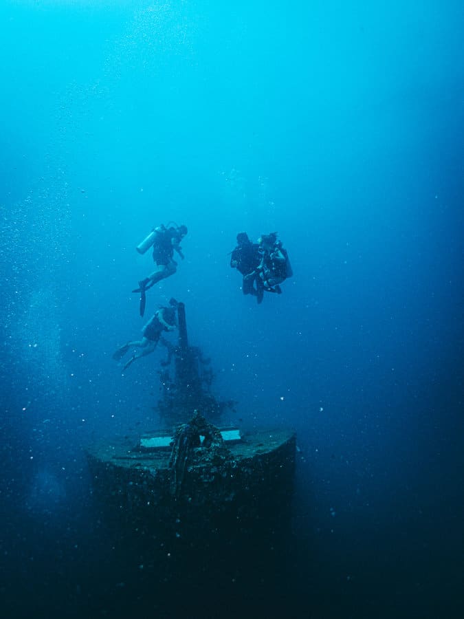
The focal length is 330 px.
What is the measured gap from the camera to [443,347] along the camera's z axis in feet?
106

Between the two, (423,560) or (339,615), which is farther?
(423,560)

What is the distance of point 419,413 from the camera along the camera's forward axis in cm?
2027

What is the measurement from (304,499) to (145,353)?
224 inches

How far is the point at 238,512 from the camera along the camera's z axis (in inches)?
143

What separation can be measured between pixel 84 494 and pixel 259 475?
7.97 meters

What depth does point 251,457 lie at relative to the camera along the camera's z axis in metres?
3.65

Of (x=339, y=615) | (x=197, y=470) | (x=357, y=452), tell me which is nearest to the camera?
(x=197, y=470)

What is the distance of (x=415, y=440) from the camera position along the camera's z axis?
16.2 m

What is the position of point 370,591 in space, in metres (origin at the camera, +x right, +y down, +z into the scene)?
(2.21, 4.51, 5.32)

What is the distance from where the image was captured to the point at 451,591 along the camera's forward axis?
5391 mm

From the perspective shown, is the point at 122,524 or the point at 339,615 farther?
the point at 339,615

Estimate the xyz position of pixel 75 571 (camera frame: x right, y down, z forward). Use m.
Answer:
(-2.59, 4.32, 5.49)

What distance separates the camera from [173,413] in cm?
647

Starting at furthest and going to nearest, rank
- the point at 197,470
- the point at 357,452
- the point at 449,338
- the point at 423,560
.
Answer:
the point at 449,338 → the point at 357,452 → the point at 423,560 → the point at 197,470

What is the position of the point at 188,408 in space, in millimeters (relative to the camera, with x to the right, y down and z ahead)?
(-840, 1926, 6445)

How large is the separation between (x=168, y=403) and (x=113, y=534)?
8.46 feet

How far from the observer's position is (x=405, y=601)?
5172 millimetres

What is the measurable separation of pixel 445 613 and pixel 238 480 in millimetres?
4285

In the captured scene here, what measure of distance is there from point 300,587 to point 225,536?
263cm

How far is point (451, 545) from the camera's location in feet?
21.8

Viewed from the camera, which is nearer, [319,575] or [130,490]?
[130,490]

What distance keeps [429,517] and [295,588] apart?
14.9ft
